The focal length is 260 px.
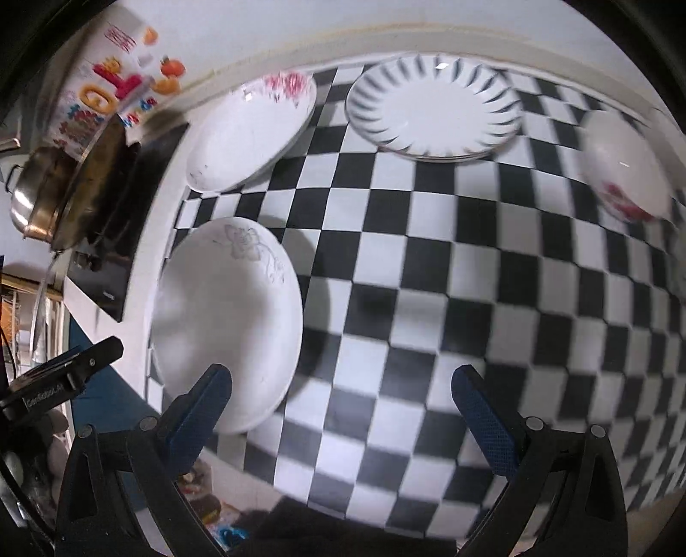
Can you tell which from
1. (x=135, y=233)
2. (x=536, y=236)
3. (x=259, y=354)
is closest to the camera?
(x=536, y=236)

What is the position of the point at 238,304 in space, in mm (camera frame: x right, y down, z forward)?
(-115, 16, 276)

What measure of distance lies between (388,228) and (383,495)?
0.258 m

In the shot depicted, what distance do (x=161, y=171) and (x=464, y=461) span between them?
643 millimetres

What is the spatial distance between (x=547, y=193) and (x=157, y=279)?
518mm

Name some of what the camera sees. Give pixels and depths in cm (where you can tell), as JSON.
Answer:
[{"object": "pink-flowered plate", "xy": [253, 133], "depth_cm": 32.0}, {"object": "large plate", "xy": [227, 325], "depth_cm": 27.8}, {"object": "red-flowered bowl", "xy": [622, 171]}, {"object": "striped plate", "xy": [433, 111], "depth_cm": 23.9}, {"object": "steel pot", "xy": [34, 201]}]

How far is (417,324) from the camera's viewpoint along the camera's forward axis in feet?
0.708

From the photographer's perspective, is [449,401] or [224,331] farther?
[224,331]

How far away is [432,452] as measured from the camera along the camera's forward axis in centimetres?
19.3

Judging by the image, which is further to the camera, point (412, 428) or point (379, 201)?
point (379, 201)

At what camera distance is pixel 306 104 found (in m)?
0.289

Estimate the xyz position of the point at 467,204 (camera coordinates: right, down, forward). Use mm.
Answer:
(115, -79, 216)

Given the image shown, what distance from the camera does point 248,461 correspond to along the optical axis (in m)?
0.247

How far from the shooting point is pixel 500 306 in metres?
0.195

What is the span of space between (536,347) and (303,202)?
0.877 ft

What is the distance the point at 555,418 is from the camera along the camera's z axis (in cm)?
16.0

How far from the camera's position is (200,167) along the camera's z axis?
340 mm

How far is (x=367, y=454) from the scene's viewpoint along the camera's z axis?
210mm
